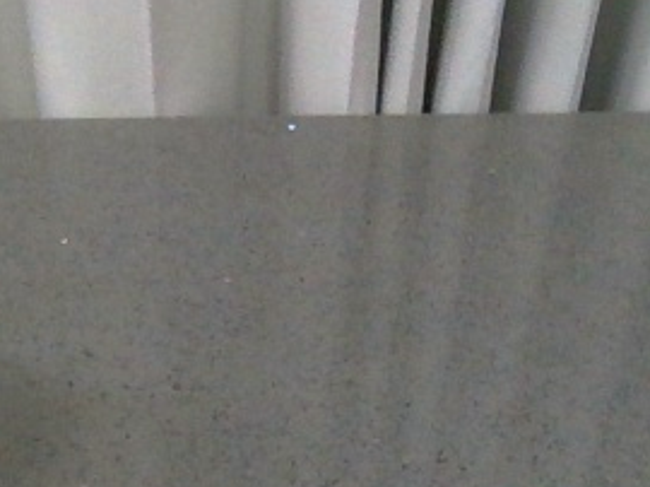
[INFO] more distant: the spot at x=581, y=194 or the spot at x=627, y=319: the spot at x=581, y=194
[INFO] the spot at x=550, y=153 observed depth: 72 cm
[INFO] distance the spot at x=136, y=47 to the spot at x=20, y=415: 33 cm
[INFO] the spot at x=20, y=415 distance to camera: 43 cm
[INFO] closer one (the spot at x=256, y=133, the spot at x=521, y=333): the spot at x=521, y=333
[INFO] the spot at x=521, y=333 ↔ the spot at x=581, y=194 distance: 18 cm
